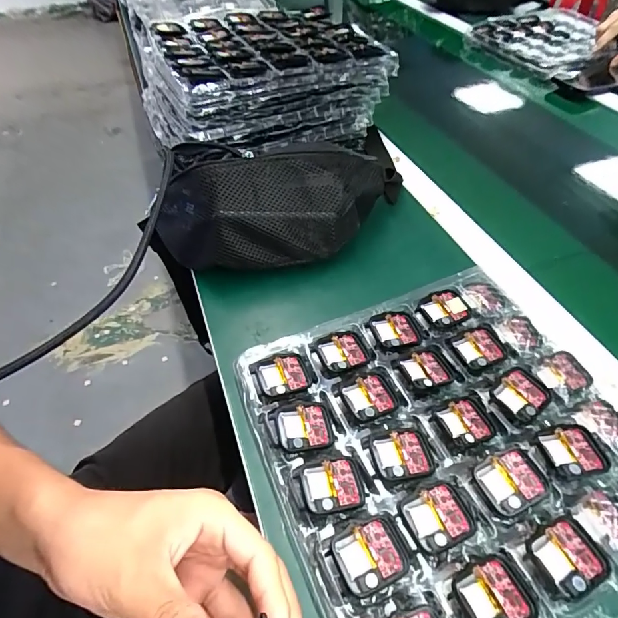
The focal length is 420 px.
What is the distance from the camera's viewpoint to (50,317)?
4.351ft

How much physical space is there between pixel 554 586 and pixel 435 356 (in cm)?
17.3

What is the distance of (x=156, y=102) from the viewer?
0.614m

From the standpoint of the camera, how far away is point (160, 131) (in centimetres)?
60.6

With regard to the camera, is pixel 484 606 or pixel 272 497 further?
pixel 272 497

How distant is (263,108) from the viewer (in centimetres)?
52.7

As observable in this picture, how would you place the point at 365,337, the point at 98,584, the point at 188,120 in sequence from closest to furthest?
the point at 98,584 < the point at 365,337 < the point at 188,120

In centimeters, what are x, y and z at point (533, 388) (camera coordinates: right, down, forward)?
(18.0, 6.4, 33.6)

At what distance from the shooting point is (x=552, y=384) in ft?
1.161

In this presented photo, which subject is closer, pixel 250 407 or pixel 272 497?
pixel 272 497

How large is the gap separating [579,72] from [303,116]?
0.648m

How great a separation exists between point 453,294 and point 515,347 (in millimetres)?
72

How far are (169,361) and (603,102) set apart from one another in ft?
3.893

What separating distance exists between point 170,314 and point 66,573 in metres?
1.196

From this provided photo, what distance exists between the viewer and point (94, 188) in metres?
1.841

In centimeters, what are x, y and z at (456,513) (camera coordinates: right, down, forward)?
(9.8, 13.6, 27.8)

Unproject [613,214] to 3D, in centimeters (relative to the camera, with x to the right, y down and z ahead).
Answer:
(83.7, -26.1, 115.3)

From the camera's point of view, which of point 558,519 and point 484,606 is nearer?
point 484,606

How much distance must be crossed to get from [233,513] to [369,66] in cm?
55.2

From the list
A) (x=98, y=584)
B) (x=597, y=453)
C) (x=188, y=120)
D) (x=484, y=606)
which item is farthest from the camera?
(x=188, y=120)

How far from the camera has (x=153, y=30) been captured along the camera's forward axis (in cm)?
59.5

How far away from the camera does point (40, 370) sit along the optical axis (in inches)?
46.88

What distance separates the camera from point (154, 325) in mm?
1316
